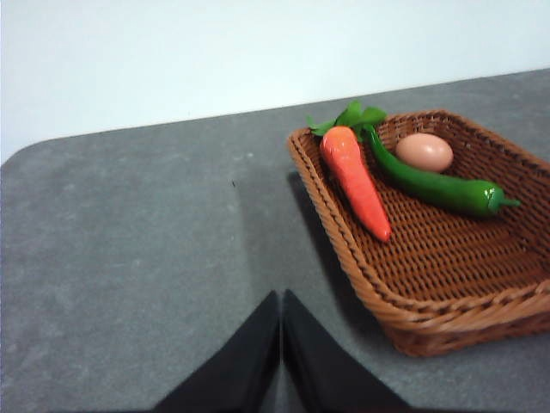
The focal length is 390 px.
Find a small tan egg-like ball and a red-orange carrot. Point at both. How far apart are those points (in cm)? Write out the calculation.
Small tan egg-like ball: at (423, 151), depth ≈ 41.0 cm
Red-orange carrot: at (340, 151), depth ≈ 39.0 cm
Difference in the image plane ≈ 8.9 cm
Depth difference = 41.0 - 39.0 = 2.0 cm
Distance = √(difference in the image plane² + depth difference²) = √(8.9² + 2.0²) = 9.1 cm
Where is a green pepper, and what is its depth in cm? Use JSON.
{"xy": [478, 198], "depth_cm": 33.2}
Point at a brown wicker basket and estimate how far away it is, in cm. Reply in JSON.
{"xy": [455, 281], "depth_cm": 29.3}
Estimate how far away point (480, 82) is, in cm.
77.0
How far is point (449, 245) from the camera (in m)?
0.33
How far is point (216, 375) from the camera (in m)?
0.08
